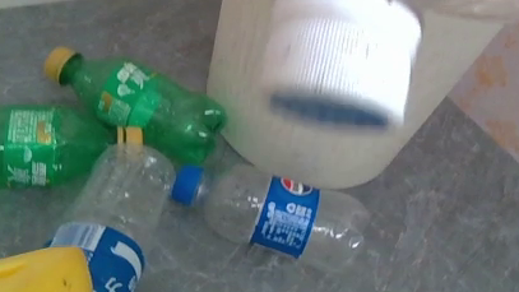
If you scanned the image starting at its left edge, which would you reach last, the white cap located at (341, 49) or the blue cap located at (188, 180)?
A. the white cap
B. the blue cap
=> A
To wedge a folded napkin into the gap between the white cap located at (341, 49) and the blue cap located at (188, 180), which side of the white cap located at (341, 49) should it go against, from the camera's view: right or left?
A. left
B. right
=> A
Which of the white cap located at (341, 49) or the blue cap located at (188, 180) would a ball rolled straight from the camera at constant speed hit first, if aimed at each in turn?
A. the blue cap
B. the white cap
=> B
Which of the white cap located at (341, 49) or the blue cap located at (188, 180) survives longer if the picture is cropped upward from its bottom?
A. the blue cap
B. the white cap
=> B
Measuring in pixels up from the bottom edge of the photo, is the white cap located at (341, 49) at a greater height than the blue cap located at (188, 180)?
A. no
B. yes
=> B
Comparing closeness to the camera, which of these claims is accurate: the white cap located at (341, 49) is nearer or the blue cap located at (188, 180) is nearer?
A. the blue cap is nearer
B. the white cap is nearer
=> B
